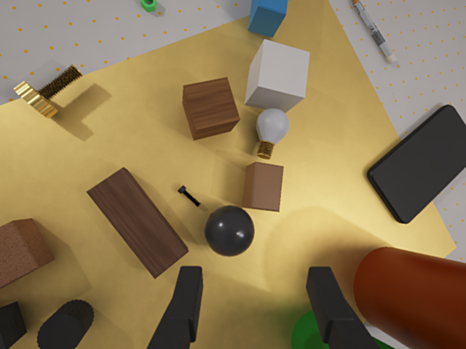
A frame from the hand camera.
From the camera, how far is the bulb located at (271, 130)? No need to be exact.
Approx. 9 in

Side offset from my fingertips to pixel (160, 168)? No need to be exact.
Left: 3 in

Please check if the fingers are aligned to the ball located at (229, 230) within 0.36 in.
Nope

